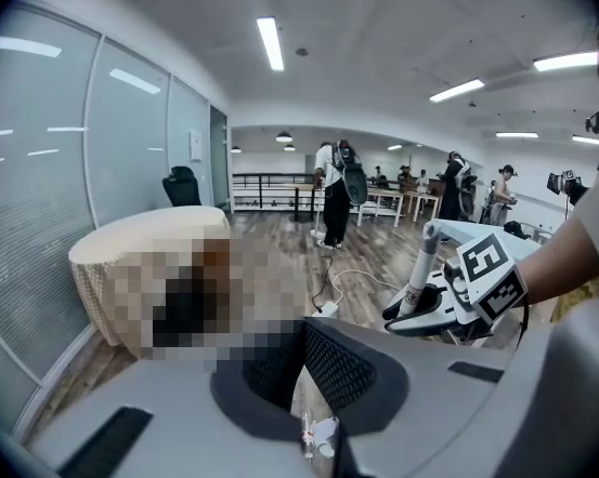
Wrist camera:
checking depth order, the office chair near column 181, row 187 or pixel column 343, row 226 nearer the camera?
The office chair near column 181, row 187
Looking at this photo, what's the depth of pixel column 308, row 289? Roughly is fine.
1.4 metres
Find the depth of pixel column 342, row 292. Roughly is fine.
1.4 metres
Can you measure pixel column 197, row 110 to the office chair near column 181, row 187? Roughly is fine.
1.5 metres
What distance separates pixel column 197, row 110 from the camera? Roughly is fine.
1.9 metres
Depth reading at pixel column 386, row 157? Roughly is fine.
4.7 metres
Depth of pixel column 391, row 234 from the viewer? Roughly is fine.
2.8 metres
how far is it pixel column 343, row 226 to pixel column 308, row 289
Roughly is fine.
1.0 metres
